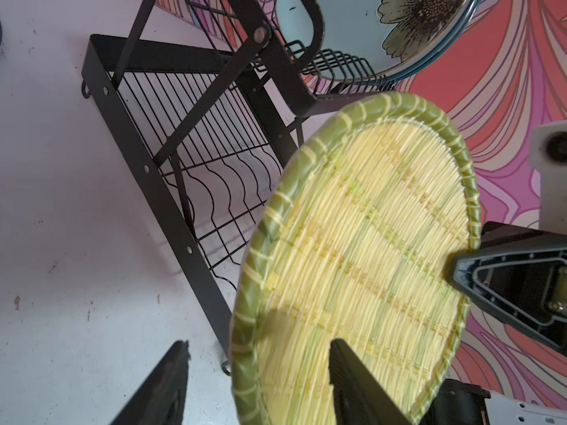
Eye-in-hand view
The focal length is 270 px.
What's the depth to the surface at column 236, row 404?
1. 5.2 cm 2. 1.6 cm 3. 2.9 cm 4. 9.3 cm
4.
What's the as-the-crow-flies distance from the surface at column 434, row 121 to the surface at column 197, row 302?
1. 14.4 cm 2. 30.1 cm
2.
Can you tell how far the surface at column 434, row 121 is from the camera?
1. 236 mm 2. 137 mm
2.
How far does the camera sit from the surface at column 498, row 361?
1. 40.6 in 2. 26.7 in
2.
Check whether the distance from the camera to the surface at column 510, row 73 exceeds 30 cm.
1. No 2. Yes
2.
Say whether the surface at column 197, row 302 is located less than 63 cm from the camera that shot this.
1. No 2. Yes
2.
